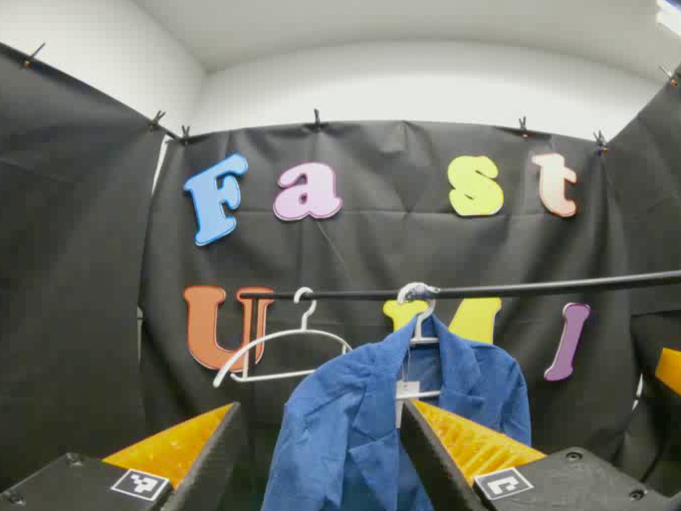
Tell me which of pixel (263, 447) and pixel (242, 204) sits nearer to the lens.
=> pixel (263, 447)
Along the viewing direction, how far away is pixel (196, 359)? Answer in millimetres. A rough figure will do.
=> roughly 851mm
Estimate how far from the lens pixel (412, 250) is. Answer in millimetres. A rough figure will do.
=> roughly 891mm
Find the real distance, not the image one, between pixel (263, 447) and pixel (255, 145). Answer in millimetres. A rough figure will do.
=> roughly 1172mm
